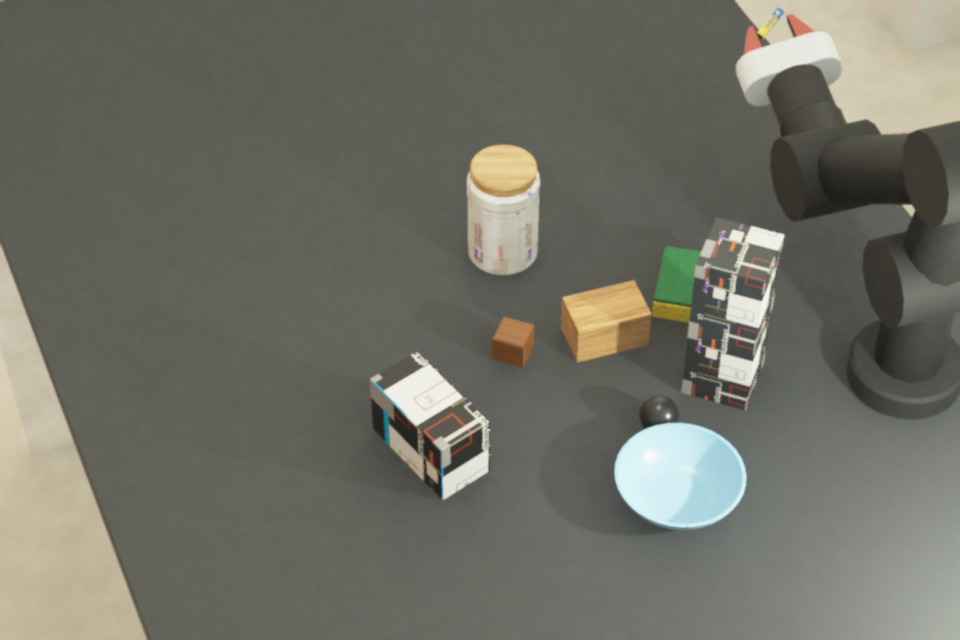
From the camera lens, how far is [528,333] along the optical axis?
2.184m

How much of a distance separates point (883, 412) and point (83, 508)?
1534 mm

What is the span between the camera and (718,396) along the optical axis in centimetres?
215.5

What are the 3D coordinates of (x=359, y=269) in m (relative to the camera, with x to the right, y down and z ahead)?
(-0.141, -0.059, 2.301)

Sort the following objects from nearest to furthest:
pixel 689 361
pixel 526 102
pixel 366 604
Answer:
pixel 366 604 → pixel 689 361 → pixel 526 102

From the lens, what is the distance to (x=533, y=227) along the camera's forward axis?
225.7 centimetres

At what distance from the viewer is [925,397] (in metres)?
2.123

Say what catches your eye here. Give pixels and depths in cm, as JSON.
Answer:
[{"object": "bowl", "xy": [680, 476], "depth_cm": 209.0}, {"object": "block", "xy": [605, 321], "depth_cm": 217.6}]

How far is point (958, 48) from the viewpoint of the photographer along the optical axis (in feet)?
13.068

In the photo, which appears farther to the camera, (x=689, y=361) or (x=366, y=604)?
(x=689, y=361)

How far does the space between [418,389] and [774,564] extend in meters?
0.410

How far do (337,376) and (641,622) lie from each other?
456 millimetres

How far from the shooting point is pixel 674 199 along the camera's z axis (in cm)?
237.9

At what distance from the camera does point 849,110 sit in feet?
12.658

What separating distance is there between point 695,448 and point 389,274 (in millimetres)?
433

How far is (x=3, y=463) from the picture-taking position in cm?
327.4

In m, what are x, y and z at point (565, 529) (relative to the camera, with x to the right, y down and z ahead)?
(0.089, 0.218, 2.049)
